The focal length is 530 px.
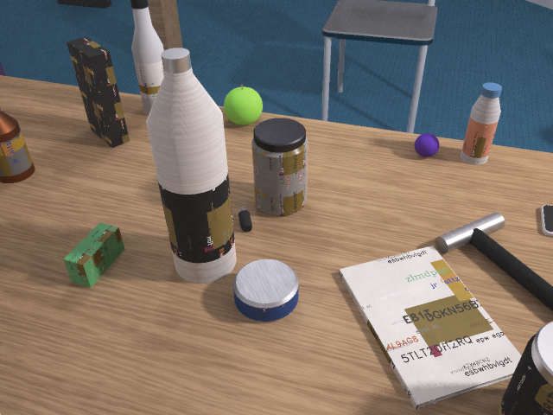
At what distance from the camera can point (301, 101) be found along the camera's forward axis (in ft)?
8.575

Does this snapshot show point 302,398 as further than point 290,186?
No

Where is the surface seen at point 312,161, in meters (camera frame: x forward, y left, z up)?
(0.949, -0.065, 0.083)

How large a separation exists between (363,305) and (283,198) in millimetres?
213

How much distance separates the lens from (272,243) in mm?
784

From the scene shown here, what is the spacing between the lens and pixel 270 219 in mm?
827

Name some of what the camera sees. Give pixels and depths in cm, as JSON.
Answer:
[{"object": "box", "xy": [94, 254], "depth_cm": 71.2}, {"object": "jar", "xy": [280, 166], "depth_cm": 76.5}]

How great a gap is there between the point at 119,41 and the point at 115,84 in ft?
8.363

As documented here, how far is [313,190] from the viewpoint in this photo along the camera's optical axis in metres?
0.882

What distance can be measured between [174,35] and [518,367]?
2.801 metres

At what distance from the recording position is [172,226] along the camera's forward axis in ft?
2.206

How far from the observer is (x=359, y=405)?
57.9cm

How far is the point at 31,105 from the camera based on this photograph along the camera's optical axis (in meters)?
1.136

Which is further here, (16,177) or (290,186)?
(16,177)

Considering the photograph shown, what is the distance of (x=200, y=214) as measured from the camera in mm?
647

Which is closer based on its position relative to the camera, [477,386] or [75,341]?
[477,386]

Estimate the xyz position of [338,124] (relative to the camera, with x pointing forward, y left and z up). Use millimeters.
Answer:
(1049, -123, 166)

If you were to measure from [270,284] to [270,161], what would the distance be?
0.618ft
